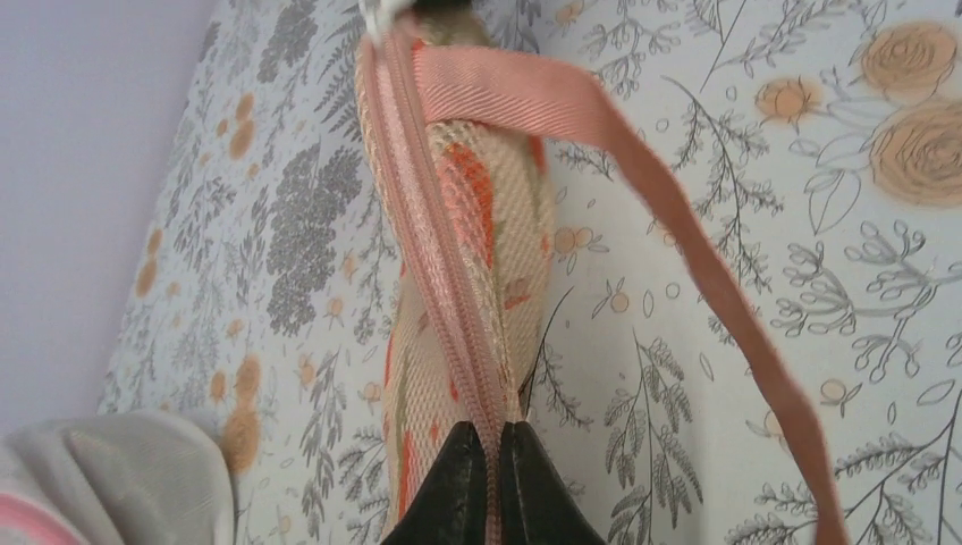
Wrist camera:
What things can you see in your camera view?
I can see pink fabric straps, a cream and orange woven fabric piece, a whitish object at the lower left, and a surface printed with flowers and leaves.
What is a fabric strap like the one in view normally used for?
Fastening or carrying things
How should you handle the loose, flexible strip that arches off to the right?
Grip it firmly near the end you need to control and move slowly, so that it doesn't twist or snag.
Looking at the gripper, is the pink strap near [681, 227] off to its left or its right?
right
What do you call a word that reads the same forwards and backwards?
A word that reads the same in both directions is called a palindrome.
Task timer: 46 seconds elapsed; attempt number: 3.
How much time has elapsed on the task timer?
The task timer shows that 46 seconds have elapsed.
